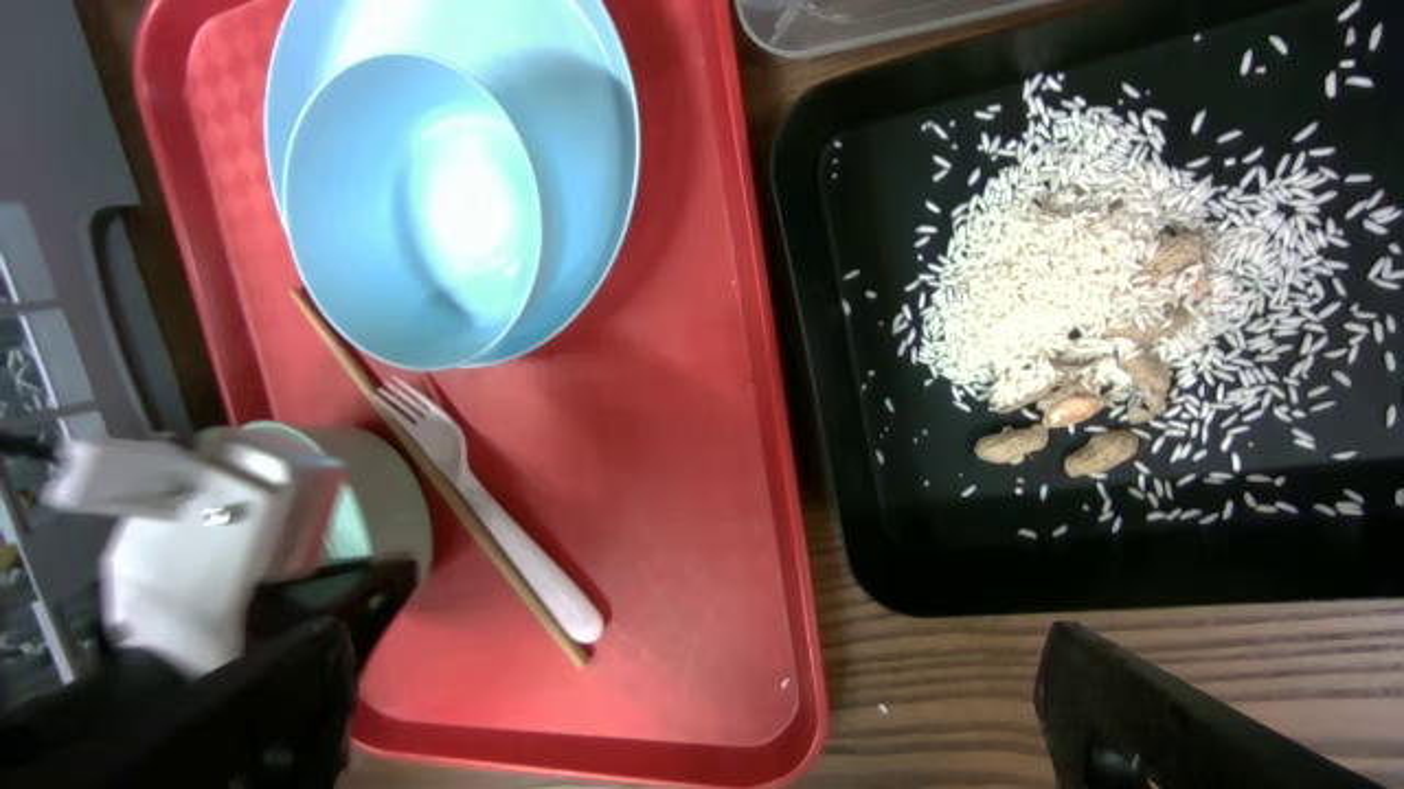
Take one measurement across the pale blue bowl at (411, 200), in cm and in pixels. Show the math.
True span ≈ 12.4 cm
Edge pixels: (412, 55), (412, 369)
Apparent span = 369 - 55 = 314 px
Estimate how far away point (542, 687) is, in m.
0.366
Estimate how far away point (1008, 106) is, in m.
0.244
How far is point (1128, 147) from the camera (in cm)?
23.4
